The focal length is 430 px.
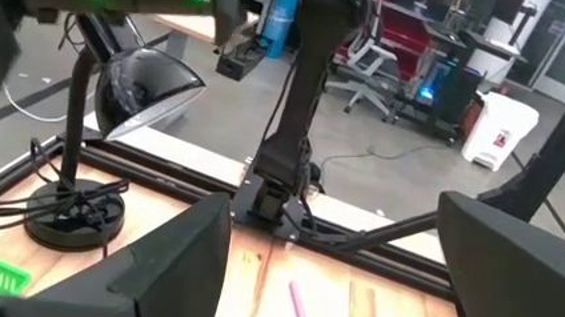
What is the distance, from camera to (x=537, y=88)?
5097 millimetres

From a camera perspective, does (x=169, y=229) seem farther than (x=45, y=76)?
No

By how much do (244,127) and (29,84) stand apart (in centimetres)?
130.9

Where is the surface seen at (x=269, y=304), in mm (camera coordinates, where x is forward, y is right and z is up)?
(618, -17, -205)

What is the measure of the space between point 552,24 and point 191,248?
5.933 meters

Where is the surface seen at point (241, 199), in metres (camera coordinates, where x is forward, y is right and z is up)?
(0.756, -0.070, -0.070)

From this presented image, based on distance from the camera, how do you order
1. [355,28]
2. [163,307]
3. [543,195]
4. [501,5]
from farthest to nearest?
1. [501,5]
2. [543,195]
3. [355,28]
4. [163,307]

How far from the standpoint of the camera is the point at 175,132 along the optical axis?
2.592m

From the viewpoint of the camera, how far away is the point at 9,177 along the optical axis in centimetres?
63.9

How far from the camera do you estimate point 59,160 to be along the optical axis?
721 millimetres

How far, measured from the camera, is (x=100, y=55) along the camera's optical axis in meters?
0.484

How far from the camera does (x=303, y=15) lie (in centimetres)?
53.7

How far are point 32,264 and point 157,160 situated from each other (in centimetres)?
28.7

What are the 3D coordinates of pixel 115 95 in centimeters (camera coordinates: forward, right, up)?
(46.5, -17.8, 6.8)

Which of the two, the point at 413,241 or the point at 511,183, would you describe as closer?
the point at 511,183

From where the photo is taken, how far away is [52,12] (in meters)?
0.261

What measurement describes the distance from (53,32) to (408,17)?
3.131 m

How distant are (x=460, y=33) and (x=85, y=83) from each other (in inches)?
151.51

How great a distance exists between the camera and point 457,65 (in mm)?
3810

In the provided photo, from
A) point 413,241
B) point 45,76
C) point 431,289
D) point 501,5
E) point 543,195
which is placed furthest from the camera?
point 501,5

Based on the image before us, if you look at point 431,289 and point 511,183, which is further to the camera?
point 431,289

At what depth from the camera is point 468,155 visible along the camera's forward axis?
376.0cm

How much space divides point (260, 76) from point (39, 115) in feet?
6.491
